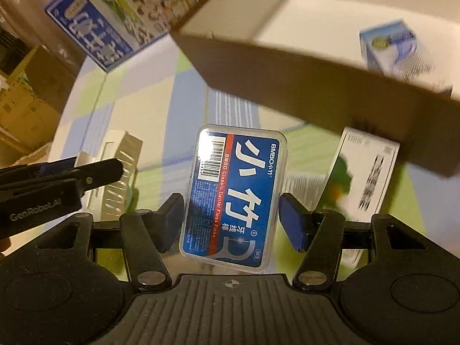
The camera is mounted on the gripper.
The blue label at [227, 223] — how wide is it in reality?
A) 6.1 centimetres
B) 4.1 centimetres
B
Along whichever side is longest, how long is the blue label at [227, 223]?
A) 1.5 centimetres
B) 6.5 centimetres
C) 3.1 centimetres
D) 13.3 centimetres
B
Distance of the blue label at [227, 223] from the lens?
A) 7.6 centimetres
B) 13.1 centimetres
B
